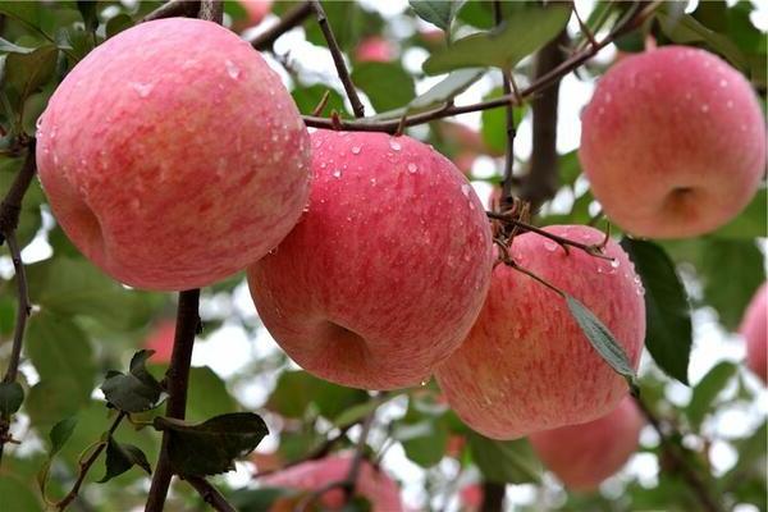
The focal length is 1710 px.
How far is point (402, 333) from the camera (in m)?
0.551
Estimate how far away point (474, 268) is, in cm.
55.8
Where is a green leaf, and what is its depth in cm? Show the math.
Location: (663, 307)
Edges: (645, 242), (684, 383)
Size in the image = sqrt((684 - 645)**2 + (383 - 242)**2) = 146 px
True size ~ 6.0 cm
Depth = focal length * true size / size in the image = 1710 * 6.0 / 146 = 70.3 cm
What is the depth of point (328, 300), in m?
0.547
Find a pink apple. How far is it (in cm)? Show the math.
Location: (173, 156)
Edges: (63, 82), (288, 231)
Size in the image = sqrt((288 - 63)**2 + (231 - 82)**2) = 270 px
True size ~ 8.1 cm
Depth = focal length * true size / size in the image = 1710 * 8.1 / 270 = 51.3 cm
